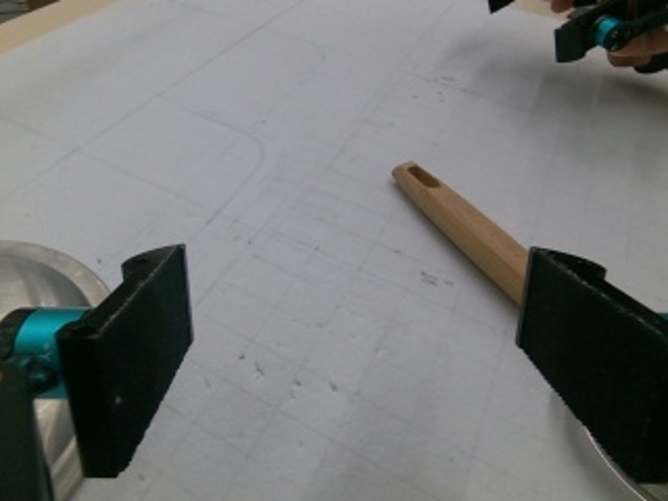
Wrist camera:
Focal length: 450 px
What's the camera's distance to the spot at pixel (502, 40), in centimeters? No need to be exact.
43 cm
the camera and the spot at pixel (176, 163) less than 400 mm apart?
yes
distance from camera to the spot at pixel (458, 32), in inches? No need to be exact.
17 in
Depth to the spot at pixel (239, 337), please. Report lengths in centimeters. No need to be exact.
18 cm
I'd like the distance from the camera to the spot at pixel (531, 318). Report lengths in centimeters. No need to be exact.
10 cm
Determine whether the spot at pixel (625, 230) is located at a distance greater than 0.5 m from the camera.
no
